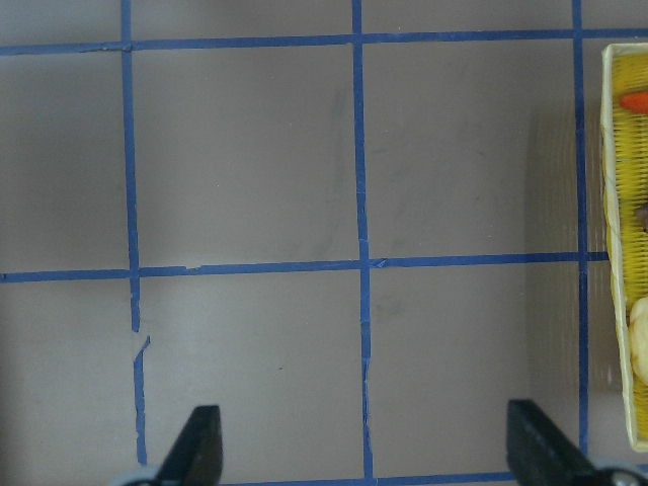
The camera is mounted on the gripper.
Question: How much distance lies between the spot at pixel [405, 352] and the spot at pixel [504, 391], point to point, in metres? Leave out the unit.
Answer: 0.117

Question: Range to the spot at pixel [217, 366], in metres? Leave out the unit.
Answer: 0.501

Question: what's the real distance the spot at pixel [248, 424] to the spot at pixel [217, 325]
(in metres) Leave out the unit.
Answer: 0.113

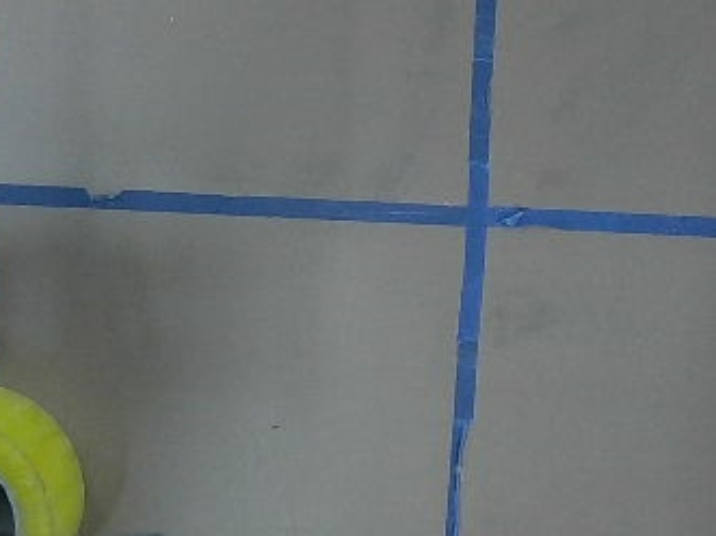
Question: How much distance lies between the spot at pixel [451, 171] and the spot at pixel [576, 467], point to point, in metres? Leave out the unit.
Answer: 0.160

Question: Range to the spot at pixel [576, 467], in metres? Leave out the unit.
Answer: 0.504

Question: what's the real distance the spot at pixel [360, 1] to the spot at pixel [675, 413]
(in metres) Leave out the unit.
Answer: 0.255

